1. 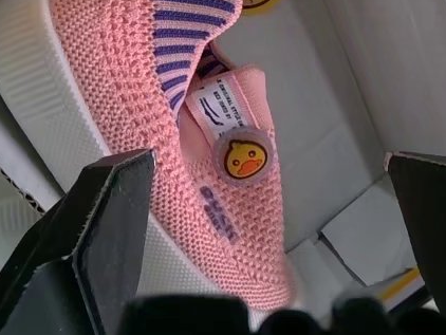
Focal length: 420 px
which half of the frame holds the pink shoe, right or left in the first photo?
left
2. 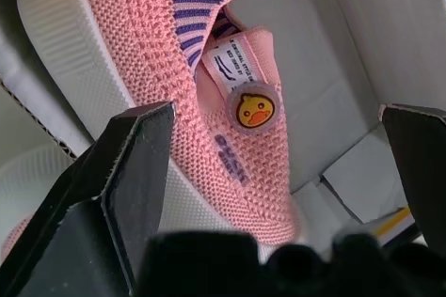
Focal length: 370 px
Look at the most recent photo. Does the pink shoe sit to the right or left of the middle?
left
